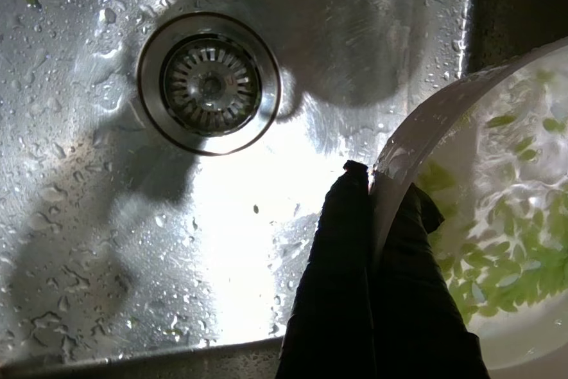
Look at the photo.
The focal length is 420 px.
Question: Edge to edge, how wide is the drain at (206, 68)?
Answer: Maybe 0.115 metres.

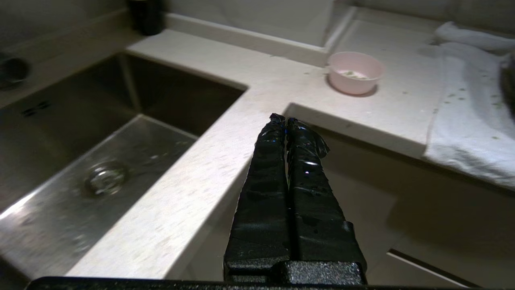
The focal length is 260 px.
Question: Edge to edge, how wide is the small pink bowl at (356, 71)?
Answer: Maybe 0.120 metres.

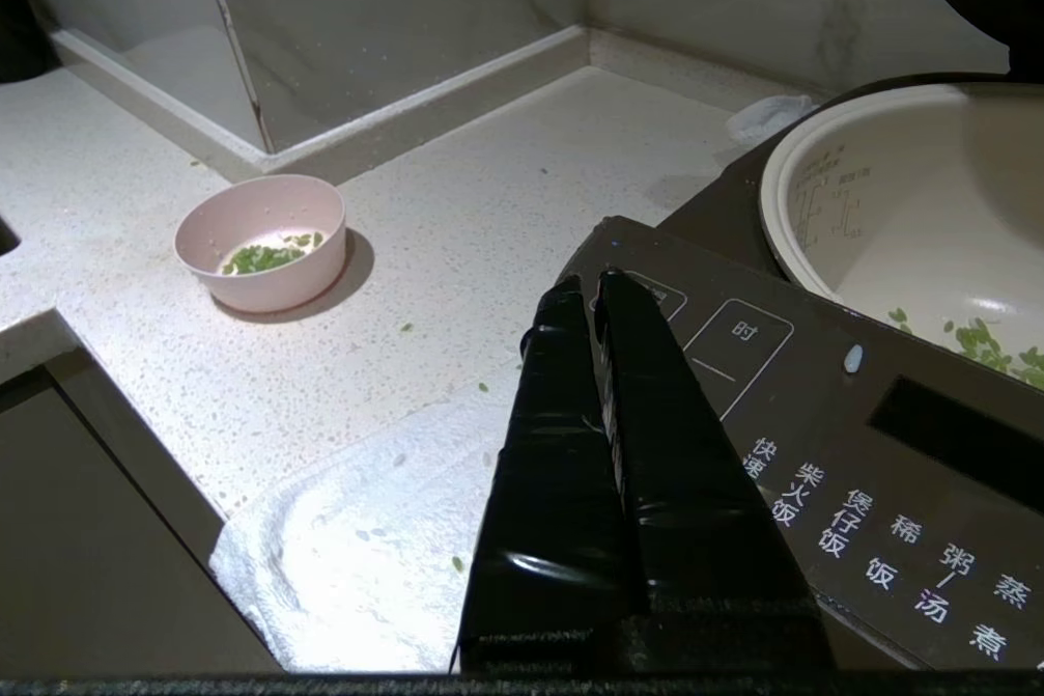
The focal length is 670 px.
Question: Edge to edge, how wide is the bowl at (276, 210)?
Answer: Maybe 0.118 metres.

